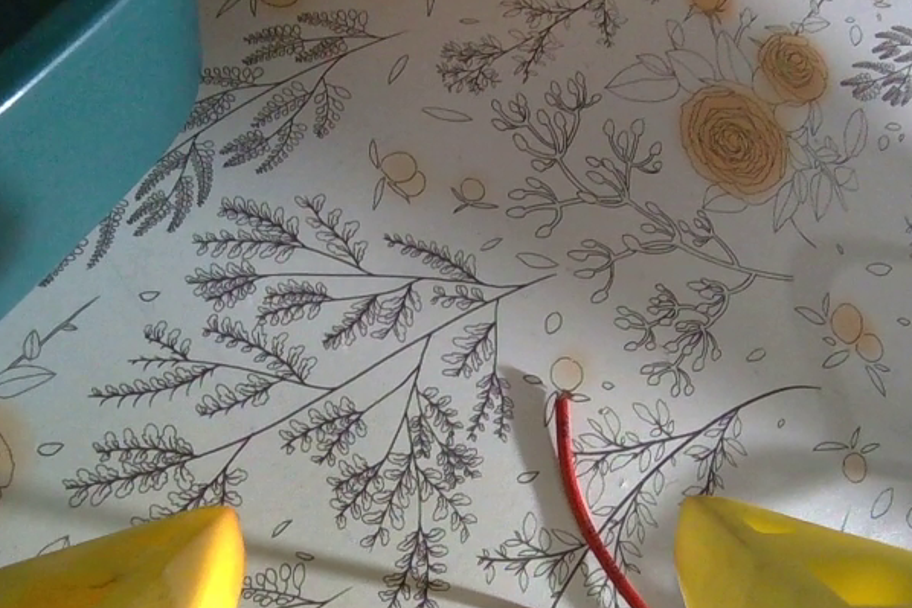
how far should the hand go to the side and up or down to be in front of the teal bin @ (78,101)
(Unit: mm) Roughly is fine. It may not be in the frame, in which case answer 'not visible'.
Left by 57 millimeters and up by 62 millimeters
